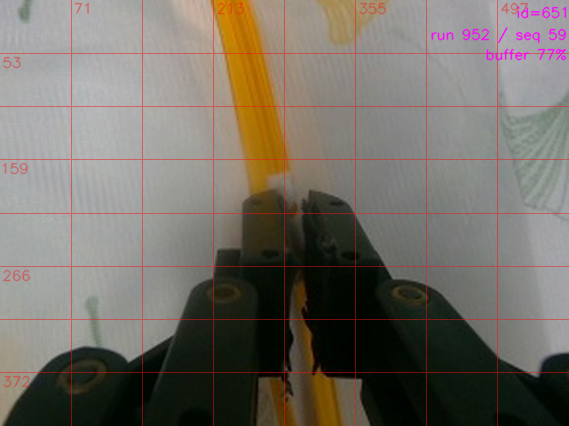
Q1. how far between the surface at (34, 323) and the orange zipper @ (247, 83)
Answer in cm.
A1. 7.7

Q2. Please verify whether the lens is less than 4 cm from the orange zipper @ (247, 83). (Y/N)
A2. N

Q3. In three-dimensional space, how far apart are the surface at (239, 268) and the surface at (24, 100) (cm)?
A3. 8.3

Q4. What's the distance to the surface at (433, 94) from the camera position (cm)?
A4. 13.0

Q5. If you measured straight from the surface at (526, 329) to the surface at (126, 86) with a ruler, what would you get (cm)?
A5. 13.3

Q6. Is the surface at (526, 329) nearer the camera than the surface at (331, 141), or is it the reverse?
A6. surface at (331, 141)

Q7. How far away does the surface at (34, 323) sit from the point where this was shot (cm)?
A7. 9.7

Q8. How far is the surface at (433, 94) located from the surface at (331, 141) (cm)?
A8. 4.3

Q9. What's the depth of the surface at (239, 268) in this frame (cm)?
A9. 7.6

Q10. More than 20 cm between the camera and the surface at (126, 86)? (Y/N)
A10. N

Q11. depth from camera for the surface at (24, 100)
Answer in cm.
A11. 11.0

